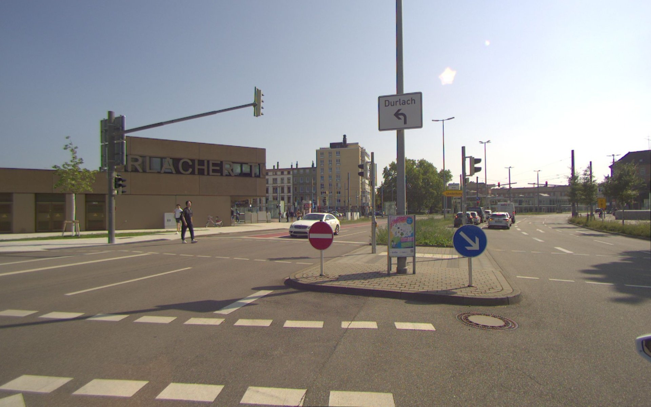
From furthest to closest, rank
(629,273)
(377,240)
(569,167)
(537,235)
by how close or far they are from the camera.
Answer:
(569,167) > (537,235) > (377,240) > (629,273)

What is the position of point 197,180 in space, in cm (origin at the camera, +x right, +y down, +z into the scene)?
(-1192, -220, 3059)

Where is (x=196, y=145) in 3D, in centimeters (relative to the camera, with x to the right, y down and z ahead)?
(-1202, -533, 3055)

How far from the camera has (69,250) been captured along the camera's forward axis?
464 inches

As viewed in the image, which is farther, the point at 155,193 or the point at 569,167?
the point at 569,167

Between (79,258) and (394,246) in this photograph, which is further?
(79,258)

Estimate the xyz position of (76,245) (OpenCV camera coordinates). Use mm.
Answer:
(-10728, 1630, 14226)

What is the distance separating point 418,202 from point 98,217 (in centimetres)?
2877

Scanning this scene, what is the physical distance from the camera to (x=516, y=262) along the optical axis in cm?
970

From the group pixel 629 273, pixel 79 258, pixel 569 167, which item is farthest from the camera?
pixel 569 167

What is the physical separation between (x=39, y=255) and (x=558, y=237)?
76.0ft

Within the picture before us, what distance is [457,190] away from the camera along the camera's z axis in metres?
18.8

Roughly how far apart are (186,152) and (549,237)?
28.3 metres

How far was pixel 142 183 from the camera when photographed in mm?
28213

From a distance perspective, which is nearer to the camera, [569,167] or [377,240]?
[377,240]

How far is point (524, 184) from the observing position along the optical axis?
5.88 metres

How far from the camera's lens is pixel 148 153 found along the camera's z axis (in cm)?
2854

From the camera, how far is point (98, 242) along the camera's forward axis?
608 inches

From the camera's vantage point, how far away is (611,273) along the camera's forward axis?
822 centimetres

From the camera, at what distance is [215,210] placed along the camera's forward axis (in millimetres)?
31358

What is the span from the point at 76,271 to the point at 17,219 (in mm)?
23483

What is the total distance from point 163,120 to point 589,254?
17.7 meters

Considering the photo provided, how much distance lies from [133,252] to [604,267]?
14070 mm
